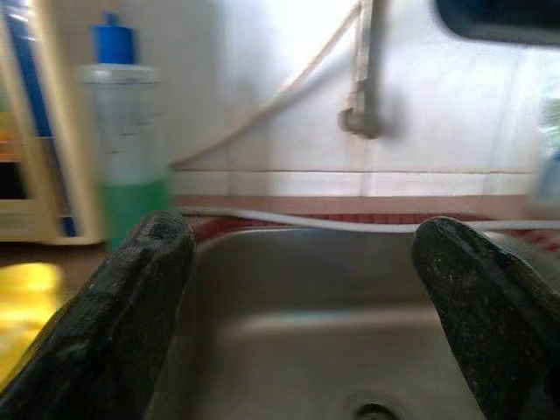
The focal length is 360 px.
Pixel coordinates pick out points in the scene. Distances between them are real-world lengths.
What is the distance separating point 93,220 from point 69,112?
0.294ft

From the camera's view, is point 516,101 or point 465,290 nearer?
point 465,290

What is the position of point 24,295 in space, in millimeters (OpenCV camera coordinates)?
(-145, 47, 197)

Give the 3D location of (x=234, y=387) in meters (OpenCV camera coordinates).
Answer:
(-0.052, 0.190, 0.379)

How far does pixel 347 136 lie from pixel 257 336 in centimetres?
28.3

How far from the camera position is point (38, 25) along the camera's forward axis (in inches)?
9.47

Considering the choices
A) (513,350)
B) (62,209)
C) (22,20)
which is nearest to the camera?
(513,350)

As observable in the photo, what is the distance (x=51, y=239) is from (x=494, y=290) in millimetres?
337

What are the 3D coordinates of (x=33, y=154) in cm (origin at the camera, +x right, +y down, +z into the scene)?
(-19.5, -4.5, 27.3)

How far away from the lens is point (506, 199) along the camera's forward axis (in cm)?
49.4

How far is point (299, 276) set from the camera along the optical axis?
437mm

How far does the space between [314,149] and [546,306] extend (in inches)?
16.48

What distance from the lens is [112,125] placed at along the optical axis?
0.262m

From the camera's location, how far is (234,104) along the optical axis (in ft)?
1.438

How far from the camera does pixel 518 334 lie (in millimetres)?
64

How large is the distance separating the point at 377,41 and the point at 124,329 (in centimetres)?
45.3

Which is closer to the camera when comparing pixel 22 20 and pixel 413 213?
pixel 22 20

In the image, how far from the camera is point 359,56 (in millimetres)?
411

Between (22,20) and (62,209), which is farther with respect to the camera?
(62,209)

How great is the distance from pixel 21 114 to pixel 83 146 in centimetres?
4.7

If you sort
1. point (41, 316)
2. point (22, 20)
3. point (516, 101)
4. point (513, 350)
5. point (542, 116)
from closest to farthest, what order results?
point (513, 350), point (41, 316), point (22, 20), point (542, 116), point (516, 101)

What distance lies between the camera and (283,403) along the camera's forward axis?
1.207 ft

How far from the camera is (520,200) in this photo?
48.9cm
